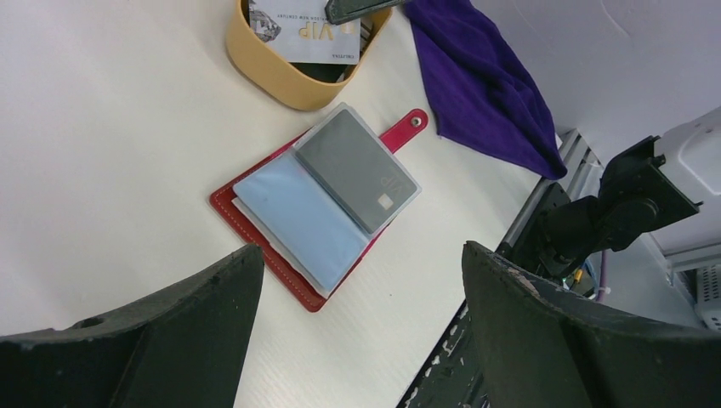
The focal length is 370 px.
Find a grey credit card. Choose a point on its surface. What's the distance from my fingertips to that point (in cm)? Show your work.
Where the fingertips would meet: pixel (361, 251), depth ≈ 14.9 cm
Grey credit card: pixel (343, 157), depth ≈ 28.8 cm
Ahead = object depth - fingertip depth = 28.8 - 14.9 = 13.9 cm
Right of the fingertips ≈ -1.6 cm
Down from the fingertips ≈ -5.6 cm
Straight-line distance = √(ahead² + right² + down²) = √(13.9² + (-1.6)² + (-5.6)²) = 15.1 cm
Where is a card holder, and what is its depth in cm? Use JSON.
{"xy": [414, 122], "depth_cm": 34.8}
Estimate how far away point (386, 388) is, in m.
0.257
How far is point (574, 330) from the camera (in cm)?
6.9
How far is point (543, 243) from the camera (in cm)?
42.4
